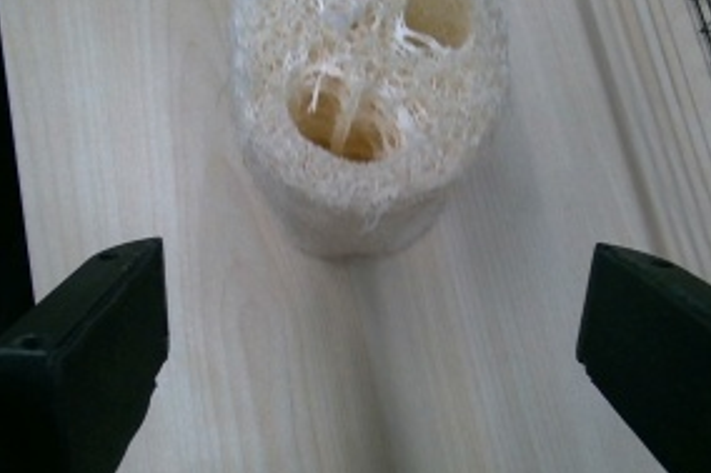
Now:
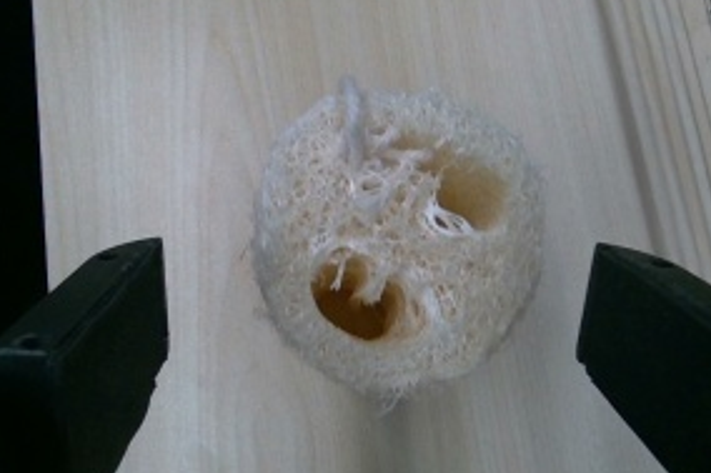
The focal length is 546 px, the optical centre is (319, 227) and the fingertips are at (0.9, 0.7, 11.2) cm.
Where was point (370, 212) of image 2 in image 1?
[340, 27]
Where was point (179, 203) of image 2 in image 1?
[150, 110]
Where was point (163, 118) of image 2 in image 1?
[130, 30]
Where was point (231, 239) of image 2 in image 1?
[206, 144]
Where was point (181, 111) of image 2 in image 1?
[148, 22]
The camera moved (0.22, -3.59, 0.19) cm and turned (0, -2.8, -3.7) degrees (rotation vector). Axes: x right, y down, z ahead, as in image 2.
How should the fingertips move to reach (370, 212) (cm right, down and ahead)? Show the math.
Same point in image 1: (340, 27)
Lens distortion: small
Corrected for the turn = (340, 27) rotated by (0, 2.8, 3.7) degrees = (380, 29)
Disparity in y = 29 - 212 = -183 px
Pixels from centre = 29 - 227 = -198 px
Depth = (focal length * move down - pixels from centre * move ahead) / disparity = (546 * (-3.59) - (-198) * 0.19) / (-183) = (-1960.14 - (-37.62)) / (-183) = -1922.52 / (-183) = 10.5 cm
Right of the camera = (x - centre x) * depth / focal length = (370 - 319) * 10.5 / 546 = 1.0 cm
Down from the camera = (y - centre y) * depth / focal length = (212 - 227) * 10.5 / 546 = -0.3 cm
From the fingertips = (right, down, depth) - fingertips = (1.0, -0.3, 10.5) - (0.9, 0.7, 11.2) = (0.1, -1.0, -0.7) cm
Between the fingers? maybe
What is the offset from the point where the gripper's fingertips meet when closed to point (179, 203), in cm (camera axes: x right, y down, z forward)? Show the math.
Same point in image 1: (150, 110)
Lens distortion: small
Corrected for the turn = (150, 110) rotated by (0, 2.8, 3.7) degrees = (187, 102)
Disparity in y = 102 - 203 = -101 px
Pixels from centre = 102 - 227 = -125 px
Depth = (focal length * move down - pixels from centre * move ahead) / disparity = (546 * (-3.59) - (-125) * 0.19) / (-101) = (-1960.14 - (-23.75)) / (-101) = -1936.39 / (-101) = 19.2 cm
Right of the camera = (x - centre x) * depth / focal length = (179 - 319) * 19.2 / 546 = -4.9 cm
Down from the camera = (y - centre y) * depth / focal length = (203 - 227) * 19.2 / 546 = -0.8 cm
From the fingertips = (right, down, depth) - fingertips = (-4.9, -0.8, 19.2) - (0.9, 0.7, 11.2) = (-5.8, -1.5, 8.0) cm
Between the fingers? no
